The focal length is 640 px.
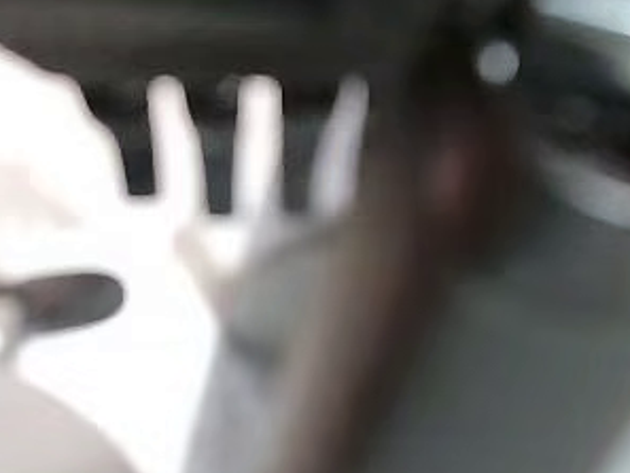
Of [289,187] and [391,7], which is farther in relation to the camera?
[289,187]

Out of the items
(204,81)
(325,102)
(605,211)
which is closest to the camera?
(605,211)

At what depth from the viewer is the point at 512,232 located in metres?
0.051

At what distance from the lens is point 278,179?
169 millimetres

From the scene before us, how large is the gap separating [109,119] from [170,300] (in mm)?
456

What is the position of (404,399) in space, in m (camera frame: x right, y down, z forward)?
(0.008, 0.016, 0.062)

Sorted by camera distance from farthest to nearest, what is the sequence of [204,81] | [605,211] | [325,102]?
[325,102] > [204,81] > [605,211]

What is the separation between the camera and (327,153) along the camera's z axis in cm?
16.1

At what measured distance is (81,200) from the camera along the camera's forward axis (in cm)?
56.2

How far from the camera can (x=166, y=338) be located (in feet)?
1.889

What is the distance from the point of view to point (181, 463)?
1.871ft

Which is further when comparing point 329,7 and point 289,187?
point 289,187

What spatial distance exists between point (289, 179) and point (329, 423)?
0.104m

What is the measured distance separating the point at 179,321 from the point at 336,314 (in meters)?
0.534

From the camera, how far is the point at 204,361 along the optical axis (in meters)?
0.586

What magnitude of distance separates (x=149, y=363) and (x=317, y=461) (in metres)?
0.525

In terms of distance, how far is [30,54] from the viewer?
67 millimetres

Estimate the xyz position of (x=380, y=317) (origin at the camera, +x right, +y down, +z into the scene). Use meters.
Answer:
(0.006, 0.008, 0.061)

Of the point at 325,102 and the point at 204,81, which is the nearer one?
the point at 204,81

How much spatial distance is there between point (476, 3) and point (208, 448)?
57.4cm

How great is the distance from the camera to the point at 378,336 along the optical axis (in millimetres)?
61

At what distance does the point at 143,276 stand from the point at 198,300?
0.055m

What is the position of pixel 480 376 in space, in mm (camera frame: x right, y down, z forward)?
(14, 12, 57)
